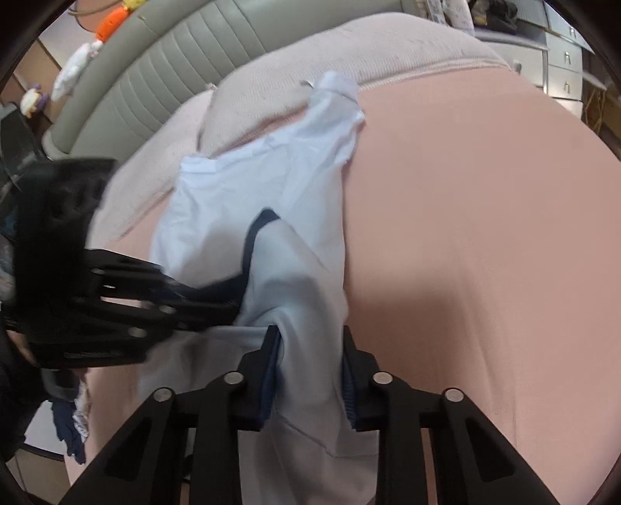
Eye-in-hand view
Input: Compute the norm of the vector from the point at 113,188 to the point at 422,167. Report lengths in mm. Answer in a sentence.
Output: distance from the point at 113,188 to the point at 422,167 is roughly 905 mm
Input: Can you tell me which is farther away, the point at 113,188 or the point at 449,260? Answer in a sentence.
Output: Of the point at 113,188 and the point at 449,260, the camera is farther from the point at 113,188.
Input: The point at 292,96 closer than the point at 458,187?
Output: nope
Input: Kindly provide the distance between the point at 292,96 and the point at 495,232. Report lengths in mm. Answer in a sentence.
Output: The 3D distance between the point at 292,96 and the point at 495,232 comes to 375 mm.
